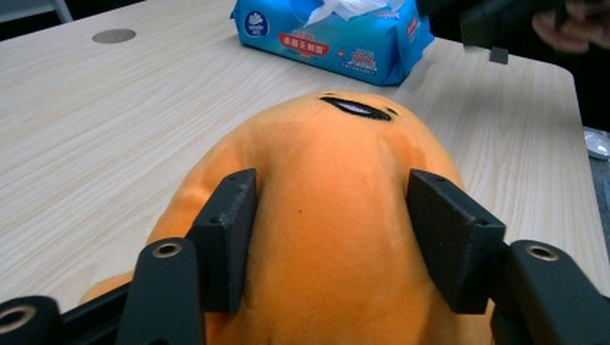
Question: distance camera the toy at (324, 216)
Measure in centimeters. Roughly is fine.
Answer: Estimated at 8 centimeters.

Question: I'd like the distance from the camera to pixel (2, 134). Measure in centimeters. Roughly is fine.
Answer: I'd say 24 centimeters.

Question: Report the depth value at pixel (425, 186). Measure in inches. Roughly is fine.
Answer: Somewhere near 4 inches.

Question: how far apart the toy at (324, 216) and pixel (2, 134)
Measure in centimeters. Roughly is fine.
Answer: About 29 centimeters.

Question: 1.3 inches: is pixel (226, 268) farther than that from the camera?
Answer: yes

